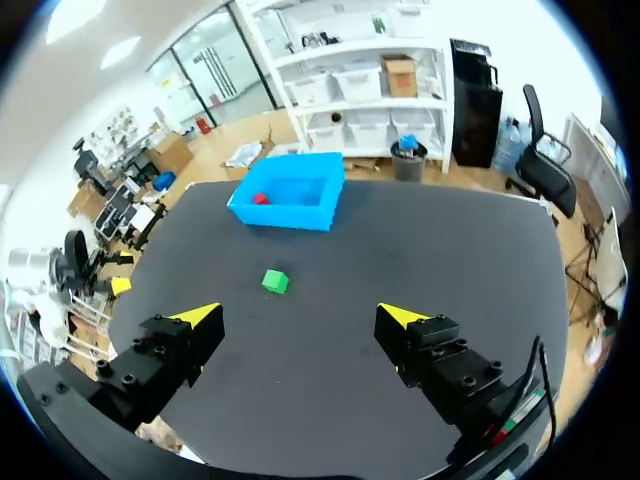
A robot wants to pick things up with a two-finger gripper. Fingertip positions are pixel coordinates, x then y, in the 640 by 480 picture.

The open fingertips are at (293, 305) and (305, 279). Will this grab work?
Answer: No

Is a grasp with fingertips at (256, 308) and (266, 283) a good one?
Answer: No

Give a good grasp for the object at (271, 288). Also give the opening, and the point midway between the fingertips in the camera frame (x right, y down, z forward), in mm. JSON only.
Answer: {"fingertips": [[272, 297], [283, 271]], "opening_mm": 51, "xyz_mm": [-52, 88, 360]}

